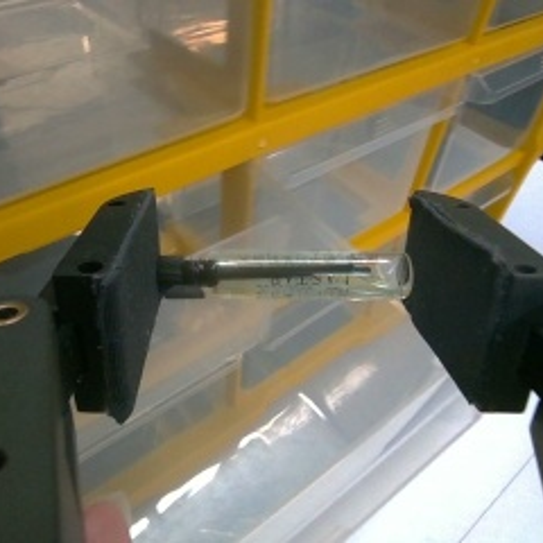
What's the span of the small vial along its longest direction? Answer: 0.048 m
In this picture, how far from the camera is the small vial? Answer: 0.091 m
